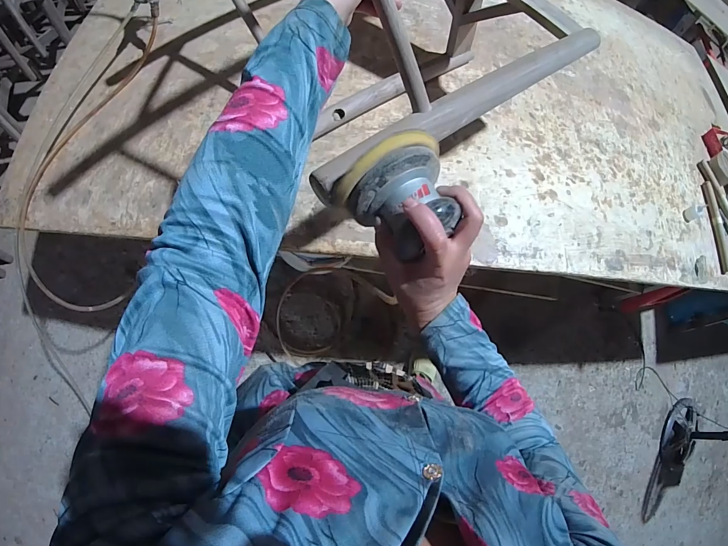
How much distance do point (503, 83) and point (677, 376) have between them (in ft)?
6.269

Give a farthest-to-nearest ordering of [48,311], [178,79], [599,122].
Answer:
1. [48,311]
2. [599,122]
3. [178,79]

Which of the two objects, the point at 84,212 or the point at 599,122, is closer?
the point at 84,212

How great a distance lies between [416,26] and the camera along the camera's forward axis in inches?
30.75

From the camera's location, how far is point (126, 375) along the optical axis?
16.4 cm

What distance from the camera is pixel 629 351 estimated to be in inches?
56.95

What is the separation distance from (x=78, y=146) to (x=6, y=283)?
3.685ft

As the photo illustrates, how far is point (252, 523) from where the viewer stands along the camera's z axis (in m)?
0.144

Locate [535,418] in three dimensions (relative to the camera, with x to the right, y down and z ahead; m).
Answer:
(0.179, 0.150, 0.353)

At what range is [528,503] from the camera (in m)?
0.210

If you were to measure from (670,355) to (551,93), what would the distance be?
1573mm

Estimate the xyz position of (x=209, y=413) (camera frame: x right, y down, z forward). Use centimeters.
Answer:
(-7.7, 7.2, 17.5)

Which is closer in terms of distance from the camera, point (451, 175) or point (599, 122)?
point (451, 175)

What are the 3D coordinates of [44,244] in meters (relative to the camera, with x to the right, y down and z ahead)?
(-1.302, -0.108, 1.181)

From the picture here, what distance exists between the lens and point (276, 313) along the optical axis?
1.210 metres

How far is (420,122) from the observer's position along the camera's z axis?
1.195 ft

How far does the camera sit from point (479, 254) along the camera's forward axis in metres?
0.655

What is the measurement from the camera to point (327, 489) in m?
0.183

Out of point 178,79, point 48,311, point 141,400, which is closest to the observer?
point 141,400

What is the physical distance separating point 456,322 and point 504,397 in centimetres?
9.5

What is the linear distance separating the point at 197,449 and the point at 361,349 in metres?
1.180

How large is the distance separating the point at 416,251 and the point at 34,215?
0.726m
